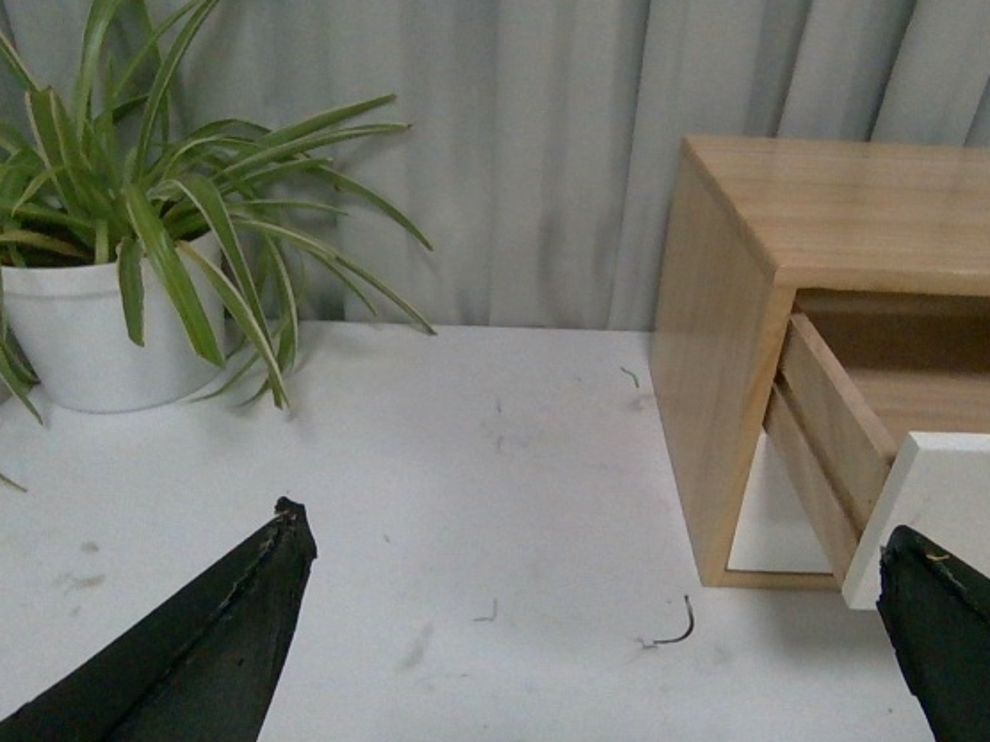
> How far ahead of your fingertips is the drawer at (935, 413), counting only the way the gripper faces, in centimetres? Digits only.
23.6
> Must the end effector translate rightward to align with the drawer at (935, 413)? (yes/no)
Yes.
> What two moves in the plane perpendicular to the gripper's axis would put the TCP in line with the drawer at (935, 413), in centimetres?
21.2 right and 13.9 down
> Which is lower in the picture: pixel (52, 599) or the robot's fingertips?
Pixel (52, 599).
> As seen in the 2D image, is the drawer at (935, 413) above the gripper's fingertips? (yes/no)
Yes.
